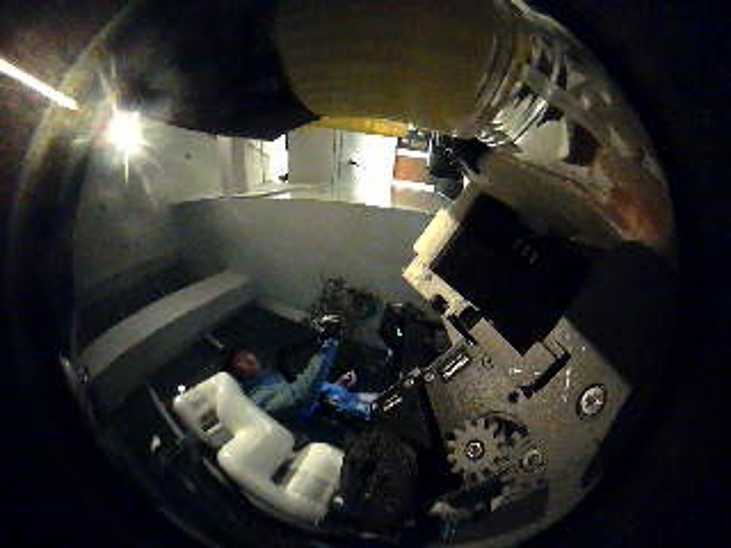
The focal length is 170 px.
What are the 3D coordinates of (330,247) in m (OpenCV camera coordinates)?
(-0.403, -0.272, 2.114)

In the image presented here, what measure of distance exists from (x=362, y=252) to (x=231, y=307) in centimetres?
250.7

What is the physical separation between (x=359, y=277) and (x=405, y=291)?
587mm

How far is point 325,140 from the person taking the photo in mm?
3547

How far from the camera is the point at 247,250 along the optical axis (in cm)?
258.1

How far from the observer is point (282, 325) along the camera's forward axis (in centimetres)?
279.0

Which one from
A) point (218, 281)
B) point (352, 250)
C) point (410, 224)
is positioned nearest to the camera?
point (410, 224)

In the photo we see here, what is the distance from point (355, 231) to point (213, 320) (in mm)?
2681

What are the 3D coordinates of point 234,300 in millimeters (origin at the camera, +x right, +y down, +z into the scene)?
(-2262, 537, 2594)

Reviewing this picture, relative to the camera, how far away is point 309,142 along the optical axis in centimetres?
364.6

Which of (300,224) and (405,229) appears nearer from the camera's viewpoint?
(405,229)

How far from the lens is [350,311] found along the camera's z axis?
232.0cm

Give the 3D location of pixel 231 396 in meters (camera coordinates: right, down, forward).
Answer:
(-0.263, 0.254, 0.240)

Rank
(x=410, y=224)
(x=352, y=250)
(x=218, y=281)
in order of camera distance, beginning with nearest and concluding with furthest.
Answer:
(x=410, y=224), (x=352, y=250), (x=218, y=281)

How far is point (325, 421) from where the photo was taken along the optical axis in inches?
25.26

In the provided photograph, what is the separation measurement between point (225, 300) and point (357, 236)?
245.1 centimetres

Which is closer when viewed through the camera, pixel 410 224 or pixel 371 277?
pixel 410 224

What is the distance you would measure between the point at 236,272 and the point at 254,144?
3.637 m

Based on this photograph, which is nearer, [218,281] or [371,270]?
[371,270]

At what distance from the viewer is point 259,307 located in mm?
3093

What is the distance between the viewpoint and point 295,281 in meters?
2.551

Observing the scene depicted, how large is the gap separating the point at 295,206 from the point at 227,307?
6.928ft

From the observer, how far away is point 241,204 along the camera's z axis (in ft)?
7.333
